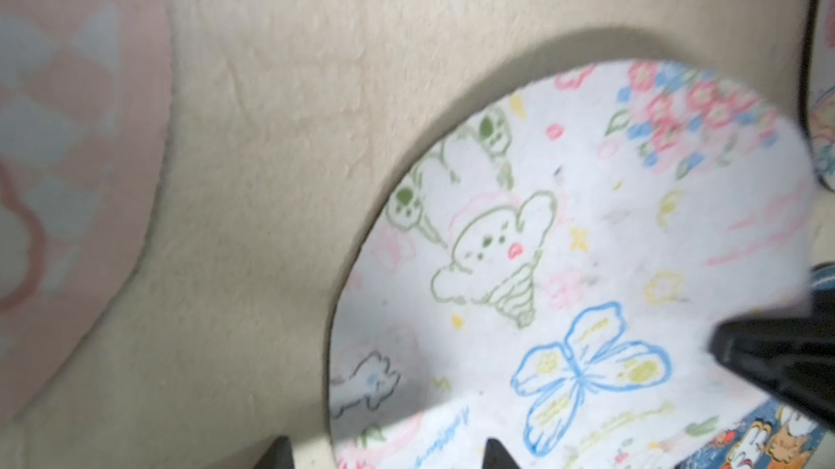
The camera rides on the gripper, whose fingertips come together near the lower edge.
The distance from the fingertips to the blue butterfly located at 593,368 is 2.9 in.
